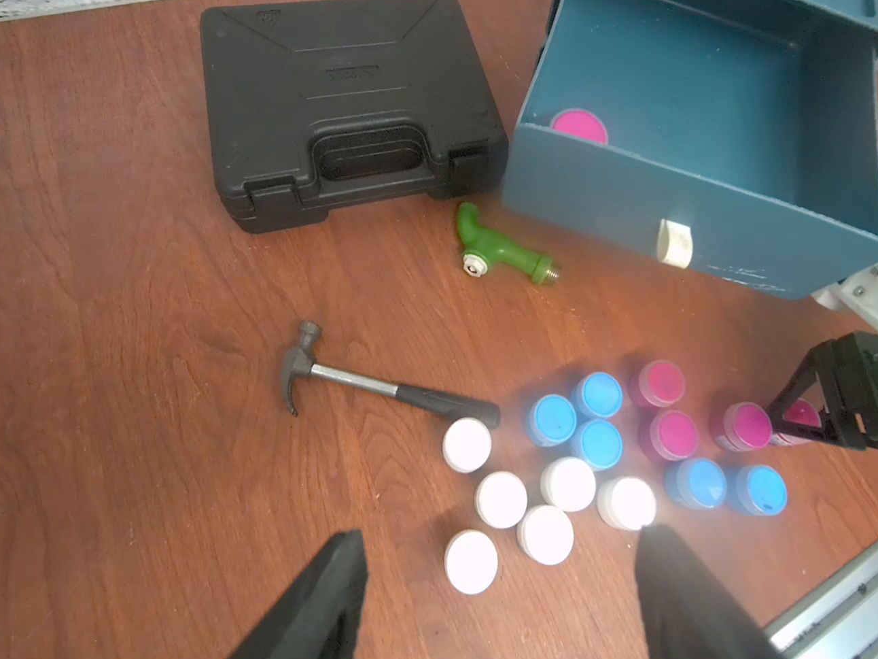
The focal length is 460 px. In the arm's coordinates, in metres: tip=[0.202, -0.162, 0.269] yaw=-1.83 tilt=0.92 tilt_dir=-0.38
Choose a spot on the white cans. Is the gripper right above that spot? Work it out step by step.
White cans: pixel (502, 499)
Where the gripper would land: (448, 524)
Gap right in the picture ≈ 0.034 m
Gap up in the picture ≈ 0.014 m
Picture right, in the arm's axes = (cos(yaw), sin(yaw)) = (cos(-1.83), sin(-1.83)) = (-0.256, -0.967)
Picture up, in the arm's axes = (-sin(yaw), cos(yaw)) = (0.967, -0.256)
Move = gap right · picture right + gap up · picture up = 0.034 · (-0.256, -0.967) + 0.014 · (0.967, -0.256) = (0.005, -0.036) m
Goal = tip + move = (0.202, -0.162) + (0.005, -0.036) = (0.207, -0.198) m
Distance to move = √(0.005² + (-0.036)²) = 0.036 m
Lined up (within 0.02 m)? 0.036 ≥ 0.02, so no
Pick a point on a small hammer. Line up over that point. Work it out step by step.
Small hammer: pixel (386, 390)
Where the gripper would land: (448, 524)
Gap right in the picture ≈ -0.053 m
Gap up in the picture ≈ 0.087 m
Picture right, in the arm's axes = (cos(yaw), sin(yaw)) = (cos(-1.83), sin(-1.83)) = (-0.256, -0.967)
Picture up, in the arm's axes = (-sin(yaw), cos(yaw)) = (0.967, -0.256)
Move = gap right · picture right + gap up · picture up = -0.053 · (-0.256, -0.967) + 0.087 · (0.967, -0.256) = (0.098, 0.029) m
Goal = tip + move = (0.202, -0.162) + (0.098, 0.029) = (0.300, -0.133) m
Distance to move = √(0.098² + 0.029²) = 0.102 m
Lined up before moving (within 0.02 m)? 0.102 ≥ 0.02, so no
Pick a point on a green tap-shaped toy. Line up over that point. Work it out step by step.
Green tap-shaped toy: pixel (499, 249)
Where the gripper would land: (448, 524)
Gap right in the picture ≈ 0.034 m
Gap up in the picture ≈ 0.201 m
Picture right, in the arm's axes = (cos(yaw), sin(yaw)) = (cos(-1.83), sin(-1.83)) = (-0.256, -0.967)
Picture up, in the arm's axes = (-sin(yaw), cos(yaw)) = (0.967, -0.256)
Move = gap right · picture right + gap up · picture up = 0.034 · (-0.256, -0.967) + 0.201 · (0.967, -0.256) = (0.186, -0.084) m
Goal = tip + move = (0.202, -0.162) + (0.186, -0.084) = (0.388, -0.246) m
Distance to move = √(0.186² + (-0.084)²) = 0.204 m
Lined up before moving (within 0.02 m)? 0.204 ≥ 0.02, so no
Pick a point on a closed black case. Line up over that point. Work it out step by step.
Closed black case: pixel (342, 96)
Where the gripper would land: (448, 524)
Gap right in the picture ≈ -0.106 m
Gap up in the picture ≈ 0.303 m
Picture right, in the arm's axes = (cos(yaw), sin(yaw)) = (cos(-1.83), sin(-1.83)) = (-0.256, -0.967)
Picture up, in the arm's axes = (-sin(yaw), cos(yaw)) = (0.967, -0.256)
Move = gap right · picture right + gap up · picture up = -0.106 · (-0.256, -0.967) + 0.303 · (0.967, -0.256) = (0.320, 0.025) m
Goal = tip + move = (0.202, -0.162) + (0.320, 0.025) = (0.522, -0.137) m
Distance to move = √(0.320² + 0.025²) = 0.321 m
Lined up before moving (within 0.02 m)? 0.321 ≥ 0.02, so no
